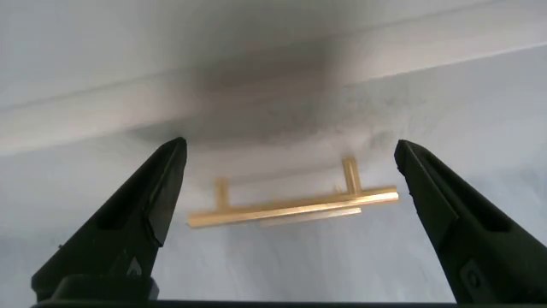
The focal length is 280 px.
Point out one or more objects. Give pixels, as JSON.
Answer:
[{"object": "gold handle", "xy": [291, 205]}]

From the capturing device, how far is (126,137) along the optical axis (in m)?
0.14

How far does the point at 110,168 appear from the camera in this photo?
0.533 ft

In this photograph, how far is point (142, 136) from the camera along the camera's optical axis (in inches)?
5.35

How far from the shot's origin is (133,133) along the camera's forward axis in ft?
0.44

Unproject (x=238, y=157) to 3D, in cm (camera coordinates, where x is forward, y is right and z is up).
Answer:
(16.7, -2.0, -0.3)

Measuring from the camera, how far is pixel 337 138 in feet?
0.52

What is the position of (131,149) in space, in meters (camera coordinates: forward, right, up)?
(0.145, -0.072, 0.002)

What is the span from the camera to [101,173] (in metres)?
0.17

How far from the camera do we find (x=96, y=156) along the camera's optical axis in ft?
0.49

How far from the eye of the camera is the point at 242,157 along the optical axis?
0.17m
